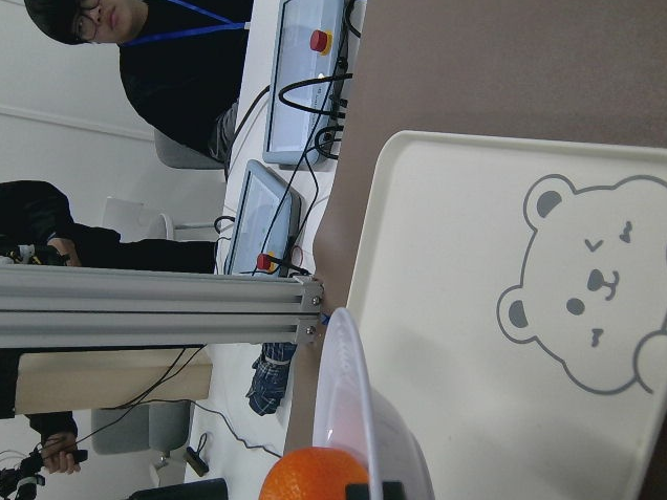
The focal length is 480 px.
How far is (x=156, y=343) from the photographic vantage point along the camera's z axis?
43.6 cm

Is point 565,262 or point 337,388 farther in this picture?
point 565,262

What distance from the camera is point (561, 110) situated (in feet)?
0.94

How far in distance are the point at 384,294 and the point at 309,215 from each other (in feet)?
1.21

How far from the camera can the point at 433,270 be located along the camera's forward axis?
0.37 meters

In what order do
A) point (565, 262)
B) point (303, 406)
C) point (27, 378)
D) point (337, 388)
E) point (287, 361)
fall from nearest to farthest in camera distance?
point (337, 388) → point (565, 262) → point (303, 406) → point (287, 361) → point (27, 378)

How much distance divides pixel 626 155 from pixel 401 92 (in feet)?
0.71

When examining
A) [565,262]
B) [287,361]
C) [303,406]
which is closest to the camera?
[565,262]

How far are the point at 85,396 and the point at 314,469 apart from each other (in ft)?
3.40

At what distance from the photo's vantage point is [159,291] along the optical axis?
1.411 feet

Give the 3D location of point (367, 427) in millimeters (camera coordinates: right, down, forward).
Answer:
(11, 56, 152)

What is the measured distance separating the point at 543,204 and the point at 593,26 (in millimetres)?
104

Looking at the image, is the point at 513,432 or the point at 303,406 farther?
the point at 303,406

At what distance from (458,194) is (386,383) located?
0.17 metres

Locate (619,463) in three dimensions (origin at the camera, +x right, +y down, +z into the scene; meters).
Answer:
(0.142, 0.107, 0.241)

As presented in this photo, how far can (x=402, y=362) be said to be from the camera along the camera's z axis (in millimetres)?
392

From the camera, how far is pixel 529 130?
30.6 centimetres

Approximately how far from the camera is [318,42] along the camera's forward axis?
2.232ft

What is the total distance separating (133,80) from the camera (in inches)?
48.01

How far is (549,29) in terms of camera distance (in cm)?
29.9

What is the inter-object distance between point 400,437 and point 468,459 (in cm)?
16.8

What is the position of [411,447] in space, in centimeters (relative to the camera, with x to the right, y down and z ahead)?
(3.0, 7.5, 18.6)

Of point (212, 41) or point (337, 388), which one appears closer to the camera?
point (337, 388)
